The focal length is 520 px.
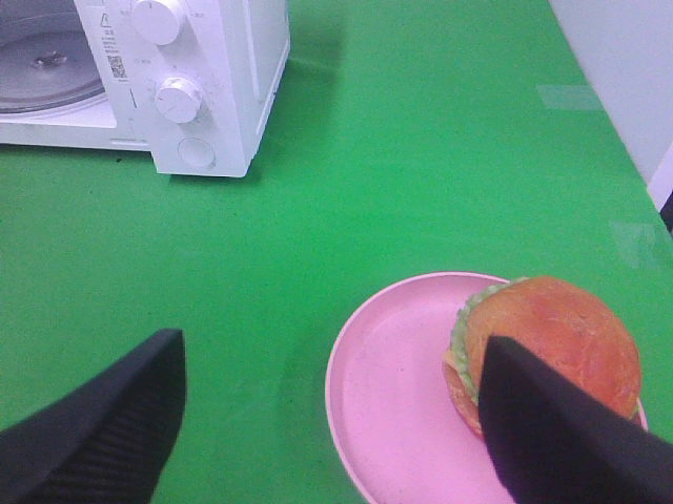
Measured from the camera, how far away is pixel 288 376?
15.12 inches

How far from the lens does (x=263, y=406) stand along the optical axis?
0.37 meters

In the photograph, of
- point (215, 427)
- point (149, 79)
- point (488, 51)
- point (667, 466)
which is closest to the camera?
point (667, 466)

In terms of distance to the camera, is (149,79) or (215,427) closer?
(215,427)

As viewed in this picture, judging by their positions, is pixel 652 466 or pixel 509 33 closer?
pixel 652 466

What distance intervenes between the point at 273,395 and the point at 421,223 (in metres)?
0.21

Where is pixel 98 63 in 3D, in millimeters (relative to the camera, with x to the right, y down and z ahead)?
(-201, -143, 447)

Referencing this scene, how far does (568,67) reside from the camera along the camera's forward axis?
663mm

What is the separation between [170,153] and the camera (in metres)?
0.51

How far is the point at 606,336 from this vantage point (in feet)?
0.89

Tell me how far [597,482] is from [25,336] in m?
0.45

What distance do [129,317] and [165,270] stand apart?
5.2cm

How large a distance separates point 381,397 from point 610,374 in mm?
154

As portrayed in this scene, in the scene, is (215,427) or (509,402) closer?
(509,402)

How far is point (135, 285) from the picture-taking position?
17.84 inches

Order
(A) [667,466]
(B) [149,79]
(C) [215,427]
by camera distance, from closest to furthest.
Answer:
(A) [667,466], (C) [215,427], (B) [149,79]

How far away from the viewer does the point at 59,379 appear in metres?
0.39

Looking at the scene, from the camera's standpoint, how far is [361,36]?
75.2 centimetres

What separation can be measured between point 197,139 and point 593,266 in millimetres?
368

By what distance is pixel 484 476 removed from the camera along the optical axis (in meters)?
0.33

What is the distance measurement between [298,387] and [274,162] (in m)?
0.27

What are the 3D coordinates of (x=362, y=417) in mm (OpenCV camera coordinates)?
(17, 125, 357)

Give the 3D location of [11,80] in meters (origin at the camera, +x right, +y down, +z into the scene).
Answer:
(-0.353, -0.166, 0.575)
